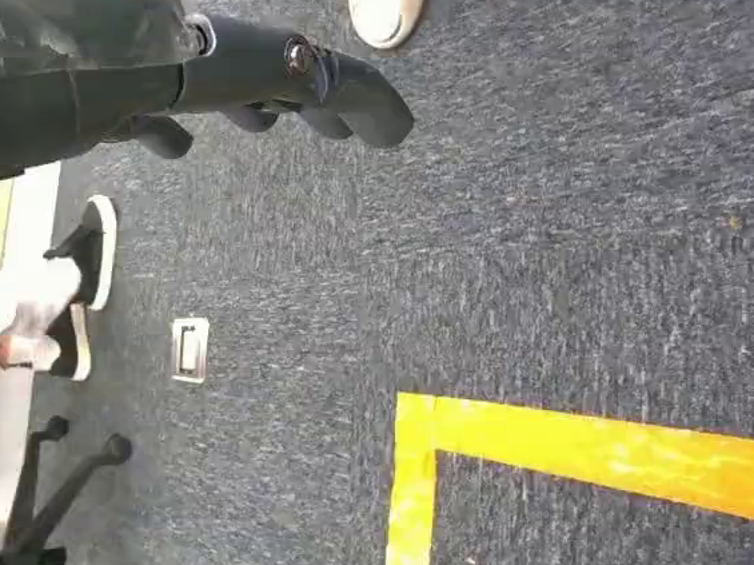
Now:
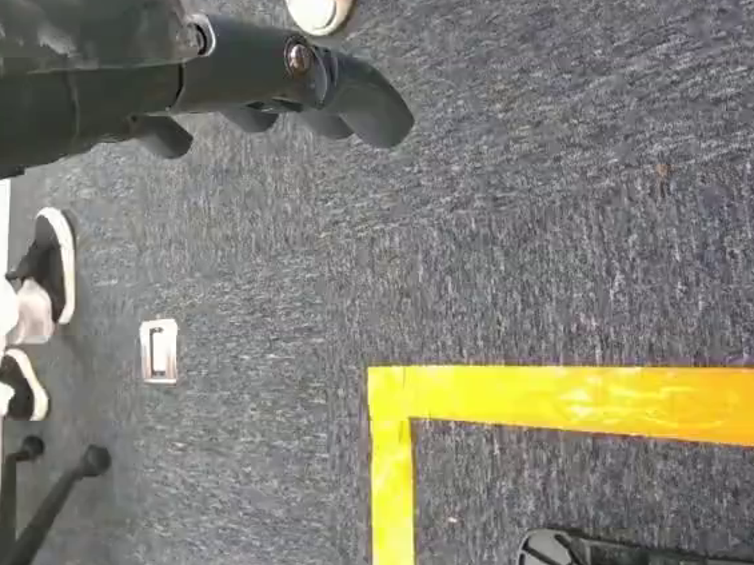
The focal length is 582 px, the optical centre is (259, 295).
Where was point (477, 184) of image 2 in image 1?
[531, 218]
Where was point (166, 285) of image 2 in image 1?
[202, 284]
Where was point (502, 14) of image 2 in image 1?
[576, 42]
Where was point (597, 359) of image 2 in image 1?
[642, 416]
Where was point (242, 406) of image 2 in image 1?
[266, 415]
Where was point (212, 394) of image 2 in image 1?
[238, 399]
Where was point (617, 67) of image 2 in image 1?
[697, 109]
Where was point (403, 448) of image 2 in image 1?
[427, 479]
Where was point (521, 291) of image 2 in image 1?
[567, 334]
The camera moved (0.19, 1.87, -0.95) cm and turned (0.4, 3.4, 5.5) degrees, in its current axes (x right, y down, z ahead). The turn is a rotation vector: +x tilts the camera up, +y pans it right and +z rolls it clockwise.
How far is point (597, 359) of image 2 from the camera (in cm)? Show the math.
Same point in image 1: (642, 416)
Lens distortion: small
With the camera's turn undone = (642, 416) rotated by (-0.4, -3.4, -5.5) degrees = (604, 381)
Parallax in y = 381 - 359 = 22 px
Pixels from centre = 381 - 295 = 86 px
Depth = (focal length × move down - pixels from centre × move ahead) / parallax = (582 × 1.87 - 86 × (-0.95)) / 22 = (1088.34 - (-81.7)) / 22 = 1170.04 / 22 = 53.2 cm
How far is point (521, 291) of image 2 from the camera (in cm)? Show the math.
Same point in image 1: (567, 334)
Lens distortion: small
With the camera's turn undone = (567, 334) rotated by (-0.4, -3.4, -5.5) degrees = (527, 310)
Parallax in y = 310 - 291 = 19 px
Pixels from centre = 310 - 295 = 15 px
Depth = (focal length × move down - pixels from centre × move ahead) / parallax = (582 × 1.87 - 15 × (-0.95)) / 19 = (1088.34 - (-14.25)) / 19 = 1102.59 / 19 = 58.0 cm
